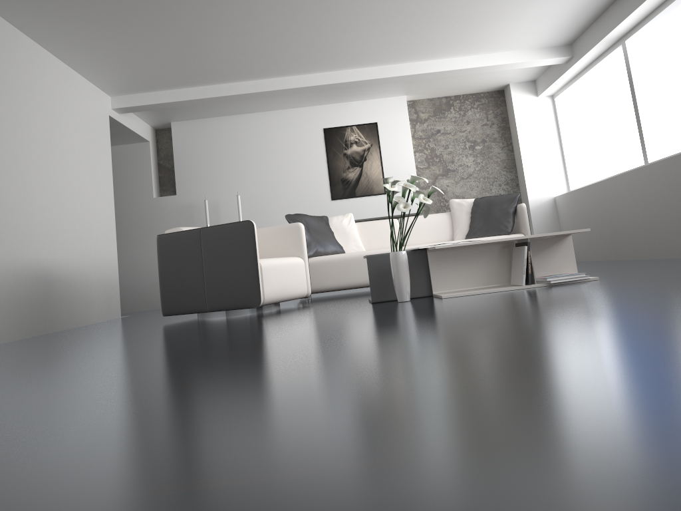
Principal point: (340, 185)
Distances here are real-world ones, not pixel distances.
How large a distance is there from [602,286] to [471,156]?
17.4 feet

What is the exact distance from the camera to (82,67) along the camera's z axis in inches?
228

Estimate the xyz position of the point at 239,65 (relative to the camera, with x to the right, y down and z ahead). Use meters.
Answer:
(-1.08, -1.27, 6.24)

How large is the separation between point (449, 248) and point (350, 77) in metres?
3.41

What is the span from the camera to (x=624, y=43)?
6015mm

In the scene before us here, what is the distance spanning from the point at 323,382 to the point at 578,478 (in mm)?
763

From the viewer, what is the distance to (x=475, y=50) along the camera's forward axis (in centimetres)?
661

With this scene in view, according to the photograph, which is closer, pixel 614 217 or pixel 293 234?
pixel 293 234

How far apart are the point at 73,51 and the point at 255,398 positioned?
5055 mm

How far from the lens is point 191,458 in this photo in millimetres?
846

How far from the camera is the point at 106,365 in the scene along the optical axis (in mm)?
2098

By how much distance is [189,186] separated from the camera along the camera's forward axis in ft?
26.0

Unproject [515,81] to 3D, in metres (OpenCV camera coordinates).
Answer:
(2.40, -1.42, 8.03)

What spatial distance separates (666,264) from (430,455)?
434 cm

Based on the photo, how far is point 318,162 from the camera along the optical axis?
7.97m

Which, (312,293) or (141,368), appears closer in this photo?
(141,368)

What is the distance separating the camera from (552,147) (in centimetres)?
797

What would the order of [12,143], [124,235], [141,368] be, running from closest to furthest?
[141,368]
[12,143]
[124,235]

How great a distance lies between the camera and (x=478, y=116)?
8.33 metres

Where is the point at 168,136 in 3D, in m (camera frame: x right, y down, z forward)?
(-2.44, -0.70, 8.32)

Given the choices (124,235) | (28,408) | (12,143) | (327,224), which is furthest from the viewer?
(124,235)

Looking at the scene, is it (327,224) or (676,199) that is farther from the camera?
(327,224)

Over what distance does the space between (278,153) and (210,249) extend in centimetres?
387
